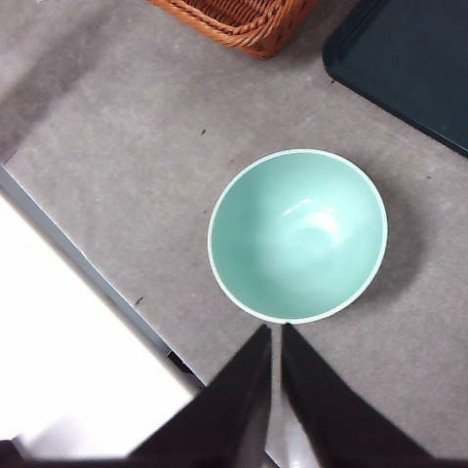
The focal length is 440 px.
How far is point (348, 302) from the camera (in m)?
0.278
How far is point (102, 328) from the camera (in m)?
0.365
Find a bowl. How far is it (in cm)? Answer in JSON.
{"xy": [297, 235], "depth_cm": 34.4}
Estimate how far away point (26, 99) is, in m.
0.468
